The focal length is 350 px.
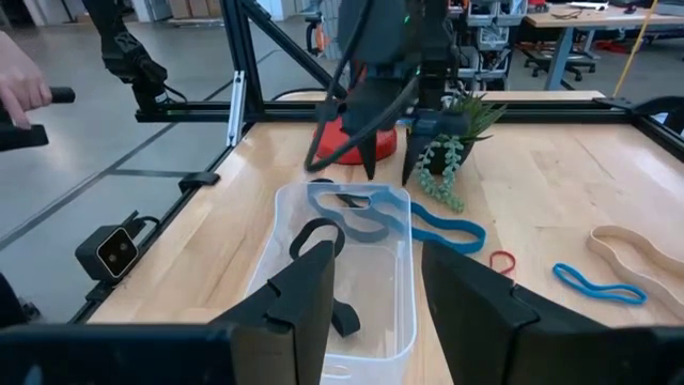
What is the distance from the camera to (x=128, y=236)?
1.271 ft

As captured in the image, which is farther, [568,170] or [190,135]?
[190,135]

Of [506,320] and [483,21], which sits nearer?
[506,320]

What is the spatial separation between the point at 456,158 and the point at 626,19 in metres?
2.116

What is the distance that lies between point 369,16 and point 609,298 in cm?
34.0

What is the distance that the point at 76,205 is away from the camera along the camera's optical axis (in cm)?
195.5

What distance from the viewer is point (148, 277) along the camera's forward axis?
38.1 cm

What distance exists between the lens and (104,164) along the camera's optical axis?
235.7cm

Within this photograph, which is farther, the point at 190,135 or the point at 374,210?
the point at 190,135

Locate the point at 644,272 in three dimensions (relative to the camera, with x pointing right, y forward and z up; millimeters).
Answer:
(307, 350, -78)

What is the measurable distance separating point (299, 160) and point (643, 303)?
0.465 m

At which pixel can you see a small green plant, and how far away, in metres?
(449, 155), 0.465 metres

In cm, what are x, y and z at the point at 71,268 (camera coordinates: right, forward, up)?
(-122.0, 153.8, -32.9)

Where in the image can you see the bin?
(347, 266)

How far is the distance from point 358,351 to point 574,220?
0.313m

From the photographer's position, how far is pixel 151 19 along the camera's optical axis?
529.6 cm

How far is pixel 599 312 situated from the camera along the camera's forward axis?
31.5 centimetres

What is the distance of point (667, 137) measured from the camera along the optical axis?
552 millimetres

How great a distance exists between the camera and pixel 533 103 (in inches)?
27.04
